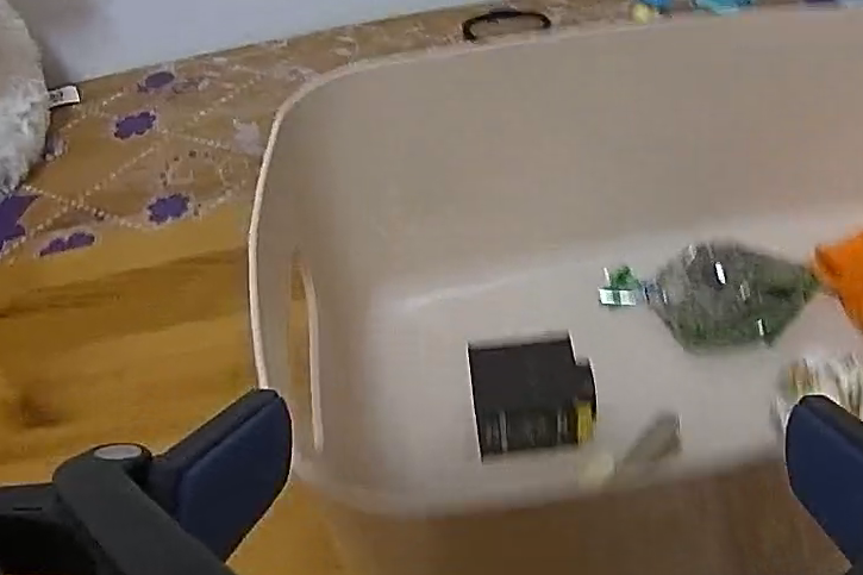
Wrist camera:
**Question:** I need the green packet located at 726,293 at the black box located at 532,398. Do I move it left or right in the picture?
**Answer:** Left

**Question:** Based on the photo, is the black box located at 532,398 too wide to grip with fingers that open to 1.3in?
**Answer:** Yep

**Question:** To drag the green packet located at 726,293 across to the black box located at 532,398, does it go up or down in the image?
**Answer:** Down

